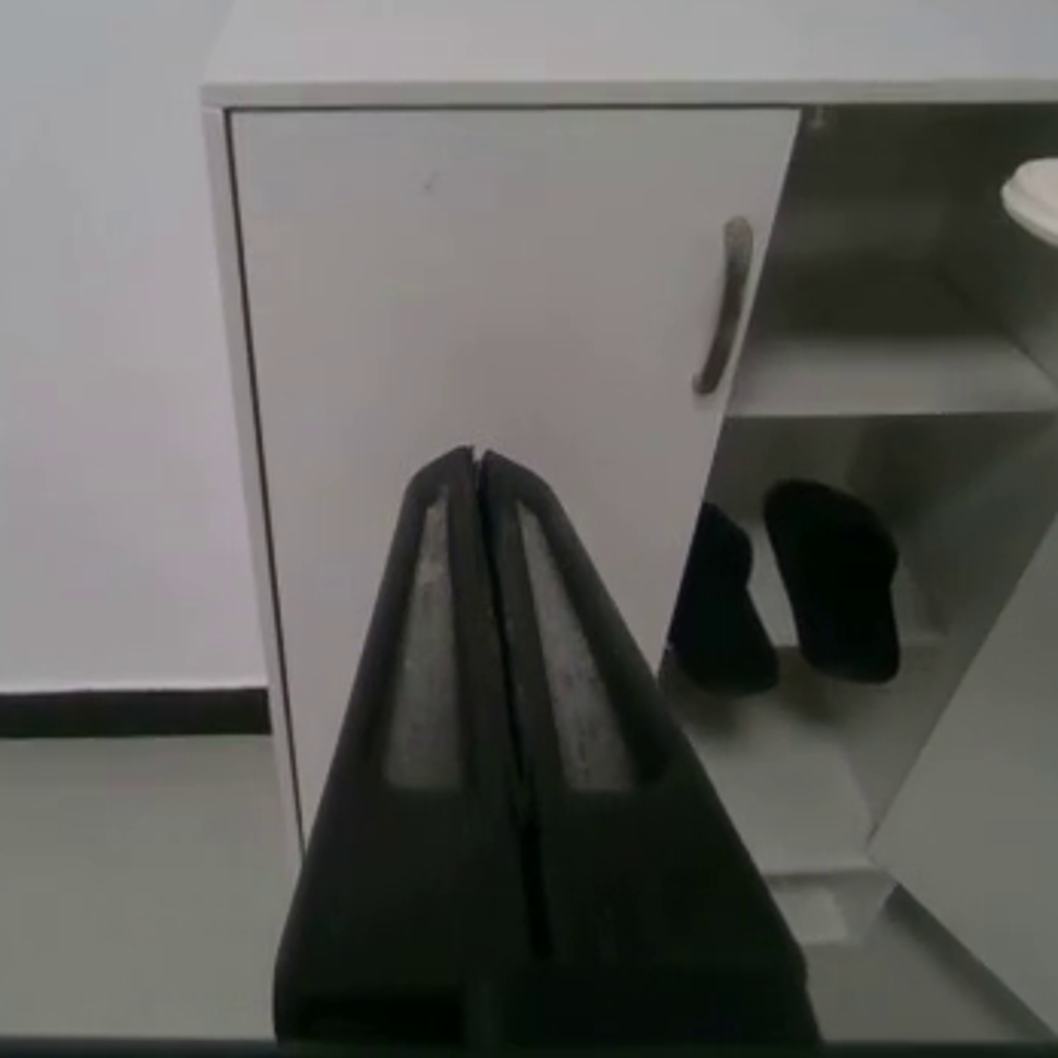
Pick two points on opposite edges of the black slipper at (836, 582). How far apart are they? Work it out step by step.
Physical span ≈ 7.5 cm
Edges: (785, 582), (891, 582)
Span in pixels = 891 - 785 = 106 px
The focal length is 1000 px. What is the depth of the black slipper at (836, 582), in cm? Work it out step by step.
Depth = focal length · physical span / span in pixels = 1000 · 7.5 / 106 = 70.8 cm
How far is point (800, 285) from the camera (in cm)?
68.7
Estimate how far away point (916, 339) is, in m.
0.633
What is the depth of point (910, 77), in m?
0.399
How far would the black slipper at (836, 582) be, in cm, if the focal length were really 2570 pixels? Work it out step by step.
Depth = focal length · physical span / span in pixels = 2570 · 7.5 / 106 = 181.8 cm
